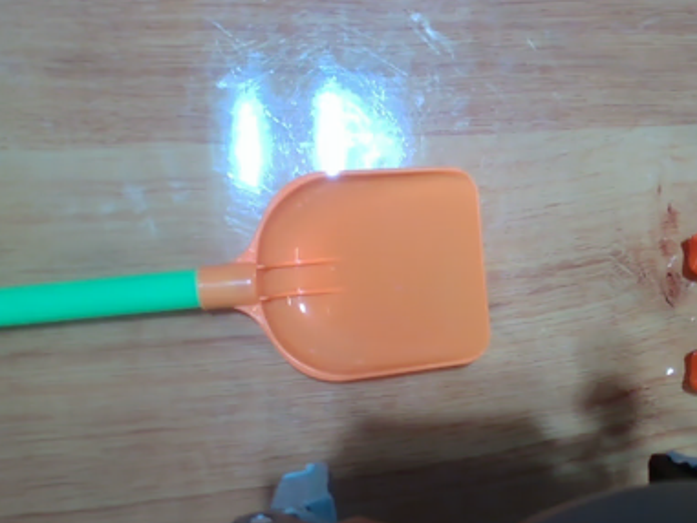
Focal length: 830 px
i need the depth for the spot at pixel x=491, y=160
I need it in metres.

0.427 metres.

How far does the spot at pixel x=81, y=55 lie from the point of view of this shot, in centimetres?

42.6 centimetres.

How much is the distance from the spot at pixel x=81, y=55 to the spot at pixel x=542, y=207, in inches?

9.8 inches.

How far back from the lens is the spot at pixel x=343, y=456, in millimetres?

427 millimetres.

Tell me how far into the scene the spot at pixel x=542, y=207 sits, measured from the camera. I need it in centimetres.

42.7 centimetres.

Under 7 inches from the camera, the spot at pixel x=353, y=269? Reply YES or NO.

NO.

